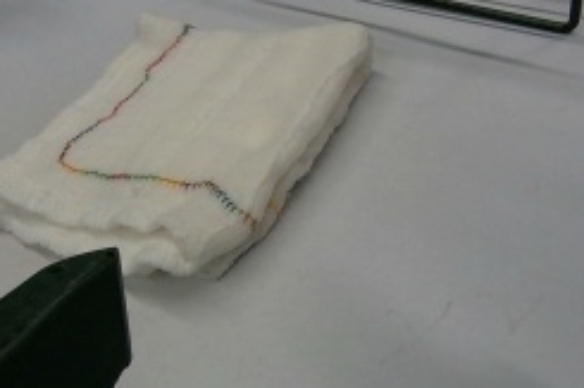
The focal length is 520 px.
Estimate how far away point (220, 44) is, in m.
0.248
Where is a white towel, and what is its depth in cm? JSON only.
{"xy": [158, 174], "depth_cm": 19.8}
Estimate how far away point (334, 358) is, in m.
0.149
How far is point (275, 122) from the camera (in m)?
0.198
